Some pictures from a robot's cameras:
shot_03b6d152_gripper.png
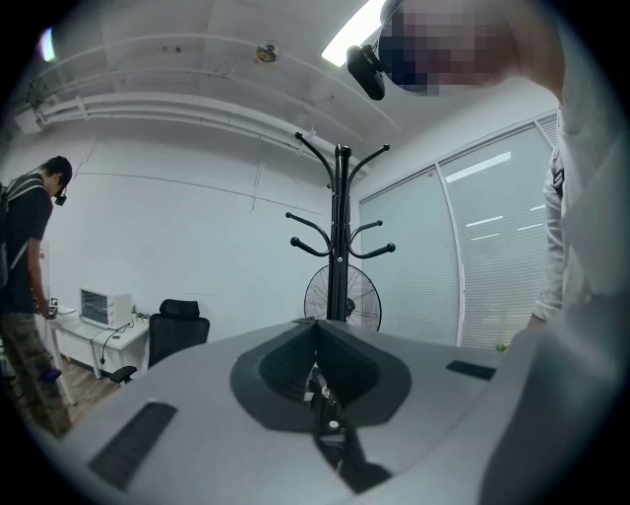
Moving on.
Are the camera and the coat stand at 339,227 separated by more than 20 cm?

Yes

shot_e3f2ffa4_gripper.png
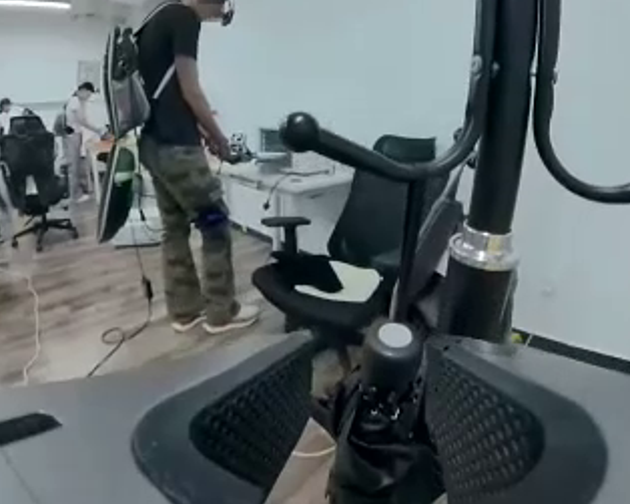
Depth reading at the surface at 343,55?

156.0 cm

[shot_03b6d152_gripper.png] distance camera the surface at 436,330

95.6 cm

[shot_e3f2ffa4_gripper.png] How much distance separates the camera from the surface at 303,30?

171.2 cm

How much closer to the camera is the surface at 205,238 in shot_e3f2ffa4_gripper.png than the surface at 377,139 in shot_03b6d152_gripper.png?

43.4 cm

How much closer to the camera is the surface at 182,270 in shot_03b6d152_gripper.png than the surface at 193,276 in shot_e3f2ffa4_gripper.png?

46.6 cm

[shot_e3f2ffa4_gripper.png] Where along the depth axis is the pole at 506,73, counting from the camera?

13.4 cm

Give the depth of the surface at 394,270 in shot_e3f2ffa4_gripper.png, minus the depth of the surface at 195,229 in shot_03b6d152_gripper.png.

-26.4 cm

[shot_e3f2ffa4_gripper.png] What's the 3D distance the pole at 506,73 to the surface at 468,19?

144.0 cm

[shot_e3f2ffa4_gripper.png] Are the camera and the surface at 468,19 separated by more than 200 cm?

No

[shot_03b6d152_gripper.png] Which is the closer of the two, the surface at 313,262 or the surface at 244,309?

The surface at 244,309

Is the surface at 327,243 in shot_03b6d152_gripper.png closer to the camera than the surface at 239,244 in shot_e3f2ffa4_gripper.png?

Yes

